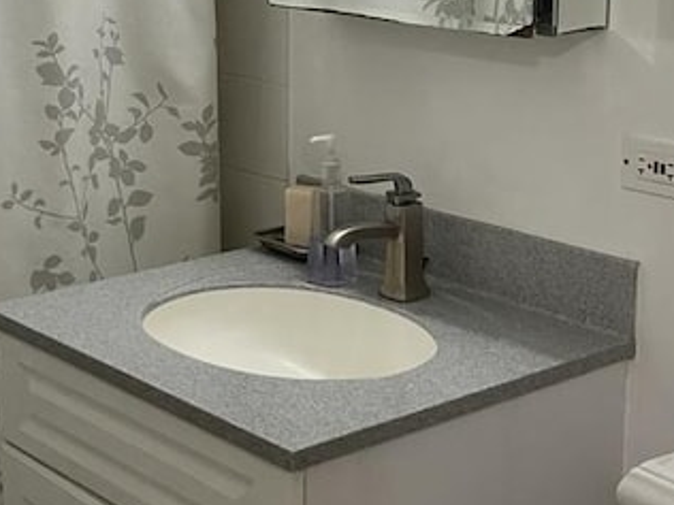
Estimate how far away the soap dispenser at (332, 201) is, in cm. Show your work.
Edges: (332, 135), (332, 284)
True size ≈ 20.5 cm
Apparent size = 284 - 135 = 149 px
Focal length ≈ 1500 px
Depth = focal length * true size / apparent size = 1500 * 20.5 / 149 = 206.4 cm
